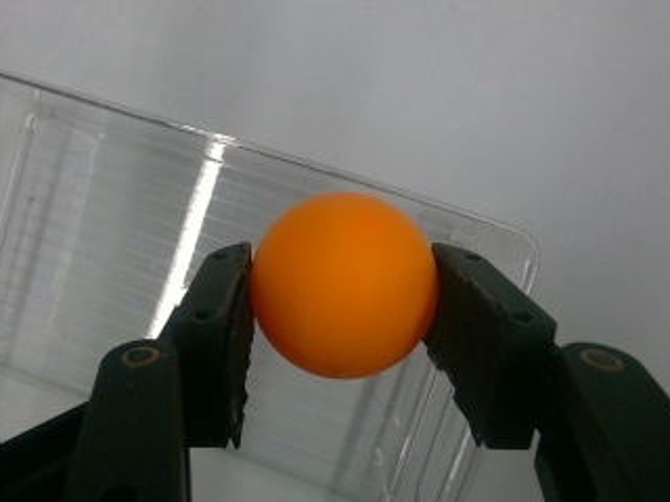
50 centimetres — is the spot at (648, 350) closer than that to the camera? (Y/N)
Y
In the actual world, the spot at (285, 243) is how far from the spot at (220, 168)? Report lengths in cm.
17.0 centimetres
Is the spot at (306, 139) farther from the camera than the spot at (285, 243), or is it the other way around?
the spot at (306, 139)
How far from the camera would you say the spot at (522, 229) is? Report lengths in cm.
23.5 centimetres
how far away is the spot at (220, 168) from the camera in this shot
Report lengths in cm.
24.0 centimetres
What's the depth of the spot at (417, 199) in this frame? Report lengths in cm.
23.5 centimetres
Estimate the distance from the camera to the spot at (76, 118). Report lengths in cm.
24.3 centimetres
